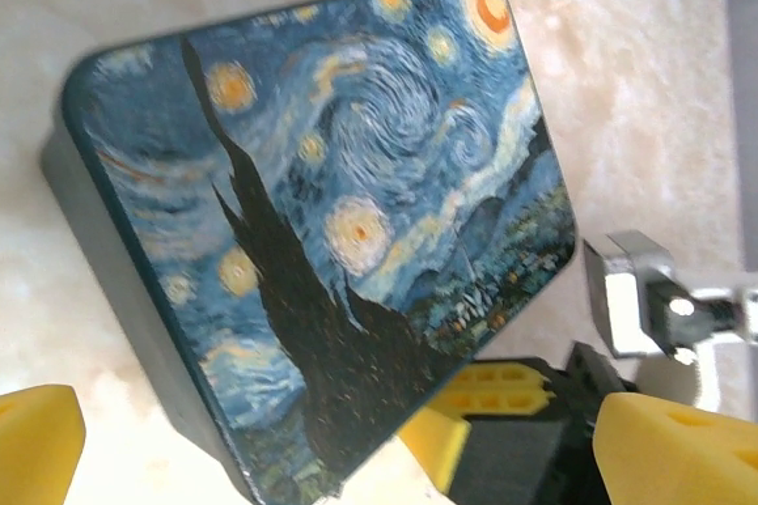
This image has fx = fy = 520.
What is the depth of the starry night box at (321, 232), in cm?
15.0
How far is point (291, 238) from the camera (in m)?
0.14
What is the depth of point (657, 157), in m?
0.45
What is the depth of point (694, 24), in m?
0.53
